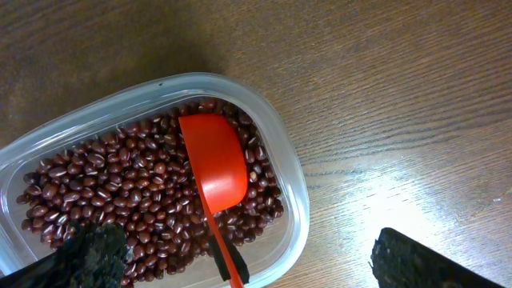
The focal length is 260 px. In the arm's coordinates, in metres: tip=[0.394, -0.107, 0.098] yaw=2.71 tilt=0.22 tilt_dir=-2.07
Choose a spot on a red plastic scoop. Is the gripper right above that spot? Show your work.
Red plastic scoop: pixel (218, 163)
Going straight down, the gripper lands at: (252, 181)
Error right in the picture: about -0.019 m
Error up in the picture: about 0.014 m
Picture right, in the arm's axes = (cos(yaw), sin(yaw)) = (cos(2.71), sin(2.71)) = (-0.908, 0.418)
Picture up, in the arm's axes = (-sin(yaw), cos(yaw)) = (-0.418, -0.908)
Move = error right * picture right + error up * picture up = -0.019 * (-0.908, 0.418) + 0.014 * (-0.418, -0.908) = (0.011, -0.021) m
Goal = tip + move = (0.394, -0.107) + (0.011, -0.021) = (0.405, -0.128) m
Distance to move = sqrt(0.011^2 + (-0.021)^2) = 0.024 m
Lined up (within 0.02 m)? 0.024 >= 0.02, so no
